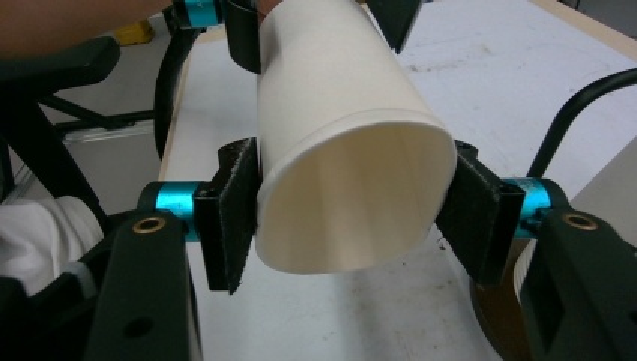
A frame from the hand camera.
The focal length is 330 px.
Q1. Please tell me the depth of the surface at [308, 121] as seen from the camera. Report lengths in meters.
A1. About 0.077 meters

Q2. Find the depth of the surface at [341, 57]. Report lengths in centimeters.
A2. About 8.9 centimeters

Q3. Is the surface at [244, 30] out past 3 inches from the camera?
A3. Yep

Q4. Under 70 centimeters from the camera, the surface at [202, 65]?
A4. Yep

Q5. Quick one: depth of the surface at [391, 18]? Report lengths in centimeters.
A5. About 12.5 centimeters

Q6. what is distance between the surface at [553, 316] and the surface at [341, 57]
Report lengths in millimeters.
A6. About 77 millimeters

